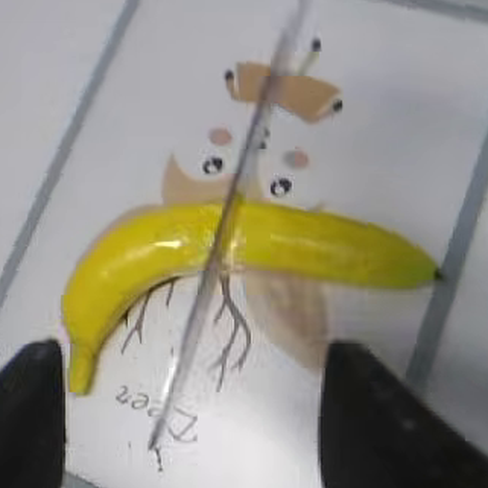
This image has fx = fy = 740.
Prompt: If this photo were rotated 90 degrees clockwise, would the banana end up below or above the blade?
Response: above

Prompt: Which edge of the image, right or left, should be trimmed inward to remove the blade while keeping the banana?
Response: right

